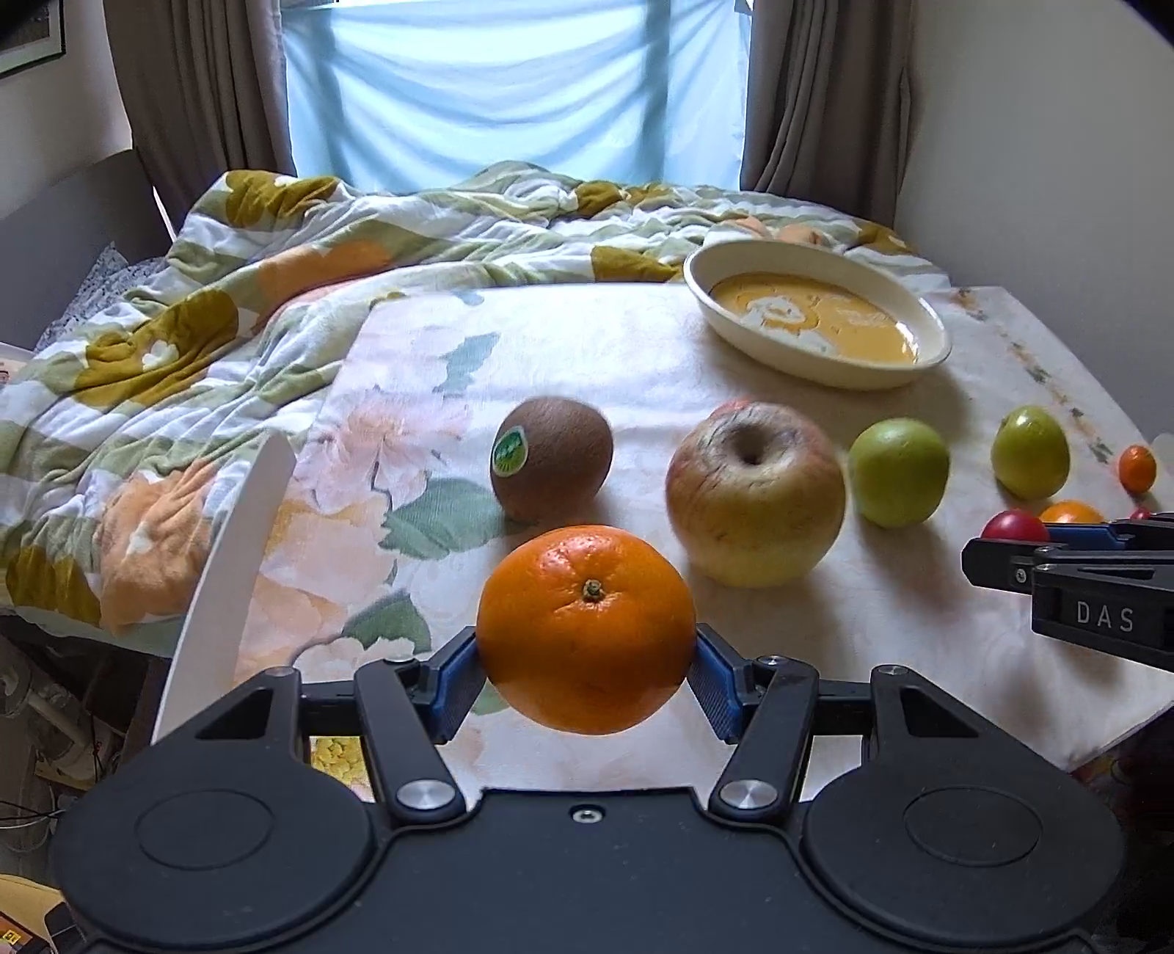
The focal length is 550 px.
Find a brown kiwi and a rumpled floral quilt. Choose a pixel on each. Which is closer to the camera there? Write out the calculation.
Brown kiwi: pixel (552, 457), depth ≈ 21.6 cm
Rumpled floral quilt: pixel (221, 309), depth ≈ 70.0 cm
Comparison: 21.6 < 70.0
Answer: brown kiwi
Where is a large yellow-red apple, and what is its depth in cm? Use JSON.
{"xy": [756, 494], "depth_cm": 17.7}
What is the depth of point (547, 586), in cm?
11.9
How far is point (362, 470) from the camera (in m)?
0.26
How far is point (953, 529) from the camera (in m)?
0.23
